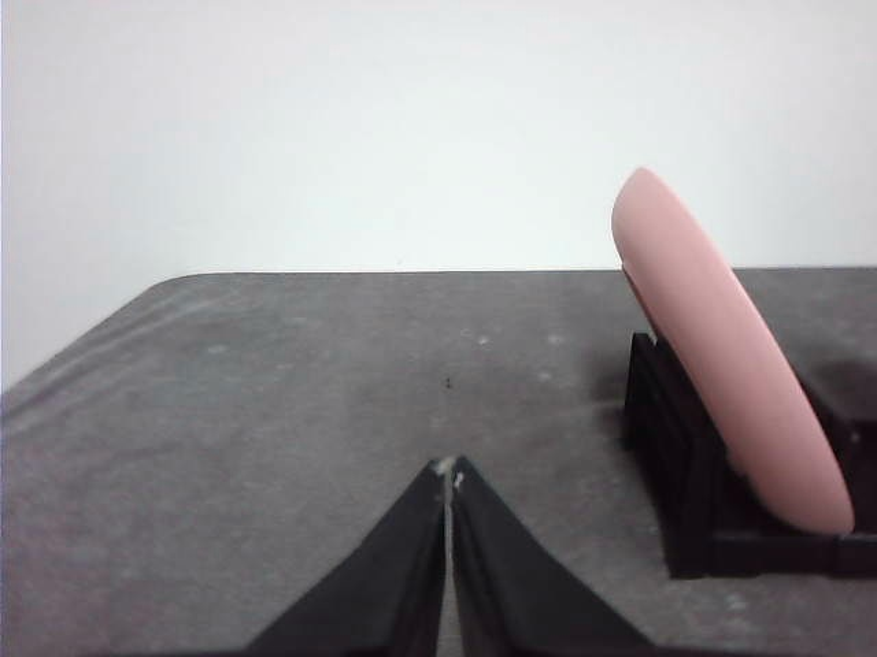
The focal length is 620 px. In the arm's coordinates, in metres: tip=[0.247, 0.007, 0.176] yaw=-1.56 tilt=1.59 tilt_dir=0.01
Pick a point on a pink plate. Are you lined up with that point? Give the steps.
Pink plate: at (726, 355)
Spot straight below the gripper: below the image
Gap right in the image ~ 0.103 m
Gap up in the image ~ 0.111 m
Image right, in the arm's axes = (cos(yaw), sin(yaw)) = (cos(-1.56), sin(-1.56)) = (0.011, -1.000)
Image up, in the arm's axes = (-sin(yaw), cos(yaw)) = (1.000, 0.011)
Move = gap right * image right + gap up * image up = 0.103 * (0.011, -1.000) + 0.111 * (1.000, 0.011) = (0.112, -0.102) m
Target = tip + move = (0.247, 0.007) + (0.112, -0.102) = (0.359, -0.095) m
Length of the move = sqrt(0.112**2 + (-0.102)**2) = 0.151 m
Lined up (within 0.02 m)? 0.151 >= 0.02, so no
